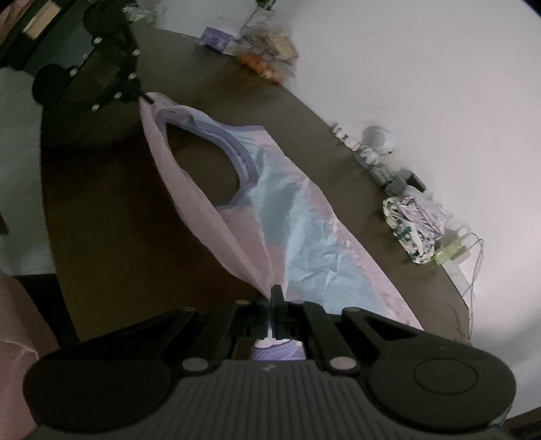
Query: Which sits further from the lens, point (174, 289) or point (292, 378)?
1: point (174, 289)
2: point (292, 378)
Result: 1: point (174, 289)
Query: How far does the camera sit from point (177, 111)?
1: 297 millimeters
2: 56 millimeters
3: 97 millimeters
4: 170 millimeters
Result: 1: 297 millimeters
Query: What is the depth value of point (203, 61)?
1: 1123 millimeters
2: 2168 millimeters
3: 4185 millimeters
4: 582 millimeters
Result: 4: 582 millimeters
